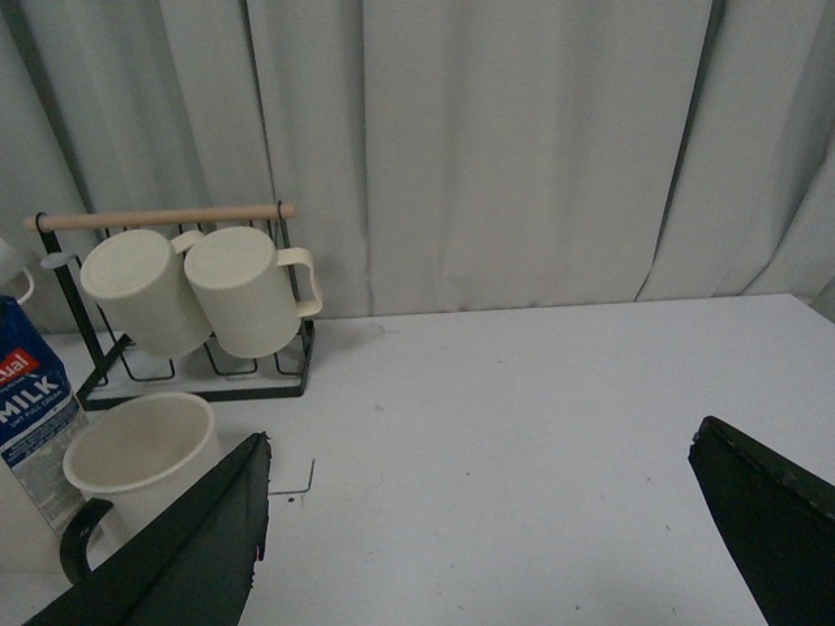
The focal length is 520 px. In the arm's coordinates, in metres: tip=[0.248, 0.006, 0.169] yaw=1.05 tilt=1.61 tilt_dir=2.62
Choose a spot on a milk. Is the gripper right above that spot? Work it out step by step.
Milk: pixel (33, 406)
Spot straight below the gripper: below the image
Error right in the image ≈ -0.246 m
Error up in the image ≈ 0.174 m
Image right, in the arm's axes = (cos(yaw), sin(yaw)) = (cos(1.05), sin(1.05)) = (0.498, 0.867)
Image up, in the arm's axes = (-sin(yaw), cos(yaw)) = (-0.867, 0.498)
Move = error right × image right + error up × image up = -0.246 × (0.498, 0.867) + 0.174 × (-0.867, 0.498) = (-0.273, -0.127) m
Target = tip + move = (0.248, 0.006) + (-0.273, -0.127) = (-0.025, -0.121) m
Length of the move = √((-0.273)² + (-0.127)²) = 0.301 m
Lined up (within 0.02 m)? 0.301 ≥ 0.02, so no
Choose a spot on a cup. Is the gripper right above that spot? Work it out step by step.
Cup: pixel (137, 450)
Spot straight below the gripper: below the image
Error right in the image ≈ -0.226 m
Error up in the image ≈ 0.219 m
Image right, in the arm's axes = (cos(yaw), sin(yaw)) = (cos(1.05), sin(1.05)) = (0.498, 0.867)
Image up, in the arm's axes = (-sin(yaw), cos(yaw)) = (-0.867, 0.498)
Move = error right × image right + error up × image up = -0.226 × (0.498, 0.867) + 0.219 × (-0.867, 0.498) = (-0.302, -0.087) m
Target = tip + move = (0.248, 0.006) + (-0.302, -0.087) = (-0.054, -0.081) m
Length of the move = √((-0.302)² + (-0.087)²) = 0.314 m
Lined up (within 0.02 m)? 0.314 ≥ 0.02, so no
